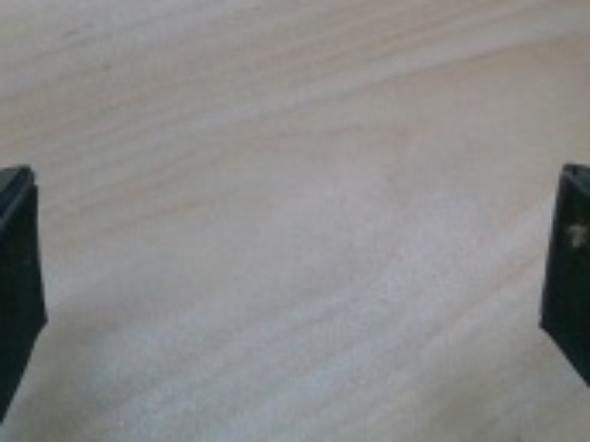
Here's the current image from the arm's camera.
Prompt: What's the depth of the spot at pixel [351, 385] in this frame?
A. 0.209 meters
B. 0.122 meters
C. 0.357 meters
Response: B

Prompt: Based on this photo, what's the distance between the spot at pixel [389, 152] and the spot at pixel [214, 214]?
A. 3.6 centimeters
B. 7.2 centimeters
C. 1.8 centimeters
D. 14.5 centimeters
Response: A

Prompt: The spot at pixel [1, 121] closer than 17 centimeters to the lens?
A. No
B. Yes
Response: B

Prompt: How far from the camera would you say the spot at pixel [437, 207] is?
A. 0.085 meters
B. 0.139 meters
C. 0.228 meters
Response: B

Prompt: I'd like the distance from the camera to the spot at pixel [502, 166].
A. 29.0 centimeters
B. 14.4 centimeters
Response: B

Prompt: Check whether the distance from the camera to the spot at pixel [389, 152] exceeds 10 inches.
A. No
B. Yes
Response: A

